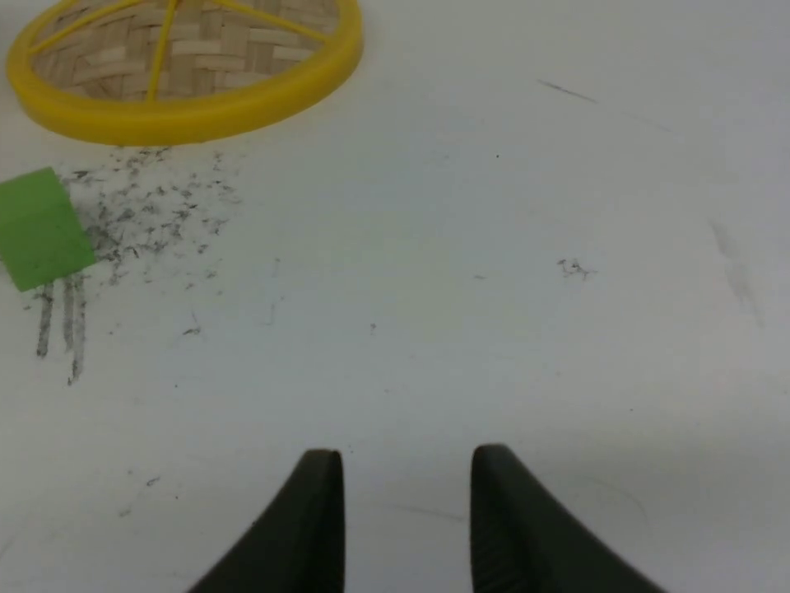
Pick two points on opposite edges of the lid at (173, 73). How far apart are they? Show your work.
True span ≈ 20.3 cm
Edges: (6, 73), (351, 73)
Span in pixels = 351 − 6 = 345 px
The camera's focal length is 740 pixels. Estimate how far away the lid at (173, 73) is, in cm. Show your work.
Distance from the camera = focal length × true span / span in pixels = 740 × 20.3 / 345 = 43.5 cm
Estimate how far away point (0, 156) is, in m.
0.408
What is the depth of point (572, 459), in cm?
24.5
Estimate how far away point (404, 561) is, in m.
0.225
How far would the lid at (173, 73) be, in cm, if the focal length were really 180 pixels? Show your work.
Distance from the camera = focal length × true span / span in pixels = 180 × 20.3 / 345 = 10.6 cm
